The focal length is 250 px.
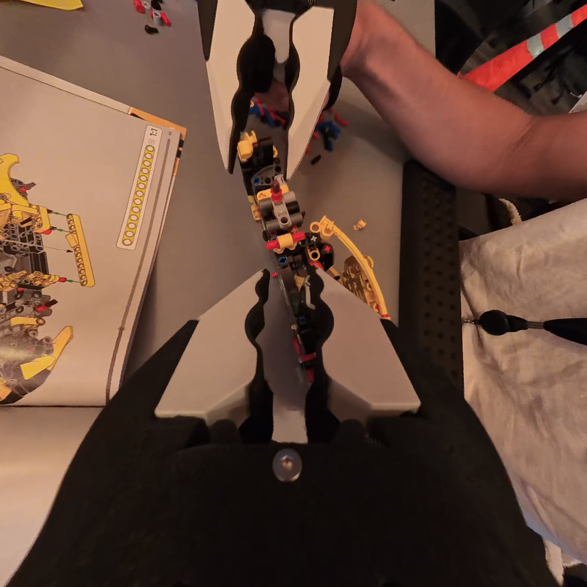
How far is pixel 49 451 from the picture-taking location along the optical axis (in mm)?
143

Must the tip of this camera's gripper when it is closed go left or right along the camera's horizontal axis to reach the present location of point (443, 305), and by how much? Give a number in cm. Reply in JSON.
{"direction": "right", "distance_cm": 19.9}

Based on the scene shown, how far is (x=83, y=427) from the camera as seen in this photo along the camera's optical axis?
15.6 cm

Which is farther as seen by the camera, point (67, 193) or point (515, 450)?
point (515, 450)

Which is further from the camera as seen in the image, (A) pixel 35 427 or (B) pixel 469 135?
(B) pixel 469 135

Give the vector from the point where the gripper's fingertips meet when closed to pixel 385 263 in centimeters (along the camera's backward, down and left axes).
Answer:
(-17.7, -2.6, -12.4)

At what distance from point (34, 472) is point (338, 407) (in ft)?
0.61

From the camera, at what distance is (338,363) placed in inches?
3.02

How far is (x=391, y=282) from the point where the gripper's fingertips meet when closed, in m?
0.22

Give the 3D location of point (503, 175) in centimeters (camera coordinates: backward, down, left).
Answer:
(-33.7, -16.2, -28.7)

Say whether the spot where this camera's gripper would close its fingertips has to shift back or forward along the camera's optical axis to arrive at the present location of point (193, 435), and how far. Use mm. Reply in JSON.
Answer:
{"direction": "back", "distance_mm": 94}

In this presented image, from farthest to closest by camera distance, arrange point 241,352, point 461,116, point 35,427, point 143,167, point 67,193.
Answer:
point 461,116 → point 143,167 → point 67,193 → point 35,427 → point 241,352

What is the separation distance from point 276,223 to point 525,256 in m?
0.33

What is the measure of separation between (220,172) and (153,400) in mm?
252

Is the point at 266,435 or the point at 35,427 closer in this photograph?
the point at 35,427

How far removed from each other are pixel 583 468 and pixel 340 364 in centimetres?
32.4

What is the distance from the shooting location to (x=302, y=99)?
0.16m

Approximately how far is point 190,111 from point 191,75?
0.153 feet

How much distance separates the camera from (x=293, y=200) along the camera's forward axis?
0.16 metres

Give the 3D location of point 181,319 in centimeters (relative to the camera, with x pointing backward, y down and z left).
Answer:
(-21.7, 2.3, 9.9)

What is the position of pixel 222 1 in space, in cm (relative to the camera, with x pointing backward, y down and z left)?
(-15.2, -18.0, 4.4)

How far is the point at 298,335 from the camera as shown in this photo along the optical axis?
0.16 meters

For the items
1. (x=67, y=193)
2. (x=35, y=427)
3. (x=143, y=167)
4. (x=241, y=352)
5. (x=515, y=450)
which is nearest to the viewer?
(x=241, y=352)

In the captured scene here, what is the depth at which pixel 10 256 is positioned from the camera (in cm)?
17.1

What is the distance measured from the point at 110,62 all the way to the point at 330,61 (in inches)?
8.90

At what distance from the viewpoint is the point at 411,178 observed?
363 millimetres

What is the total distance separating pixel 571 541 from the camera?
0.23 meters
